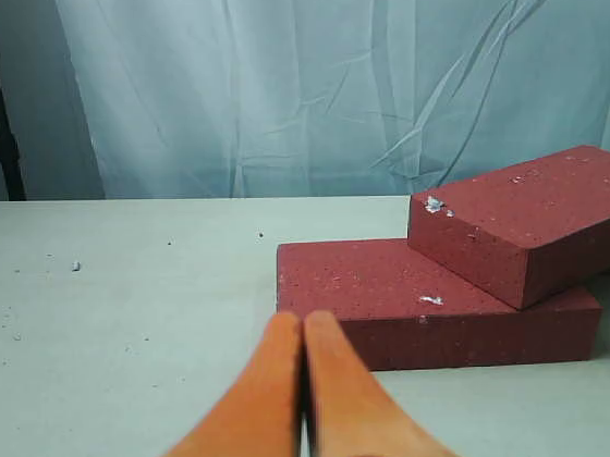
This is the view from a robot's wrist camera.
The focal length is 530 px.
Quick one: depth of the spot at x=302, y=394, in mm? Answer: Looks like 99 mm.
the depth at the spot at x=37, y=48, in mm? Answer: 666 mm from the camera.
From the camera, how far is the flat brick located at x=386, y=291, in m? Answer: The depth is 0.420 m.
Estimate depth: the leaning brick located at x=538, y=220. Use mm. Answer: Somewhere near 412 mm.
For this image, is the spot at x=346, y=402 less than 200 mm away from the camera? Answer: yep
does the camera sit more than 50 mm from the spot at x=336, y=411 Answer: yep
